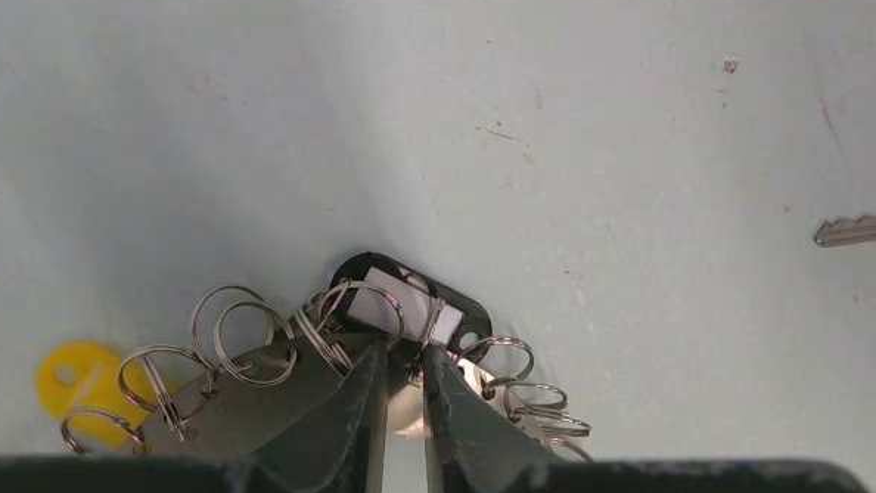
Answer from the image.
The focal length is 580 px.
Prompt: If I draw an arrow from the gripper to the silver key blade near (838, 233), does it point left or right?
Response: right

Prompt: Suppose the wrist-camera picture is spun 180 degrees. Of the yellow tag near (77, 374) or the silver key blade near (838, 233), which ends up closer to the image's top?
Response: the yellow tag

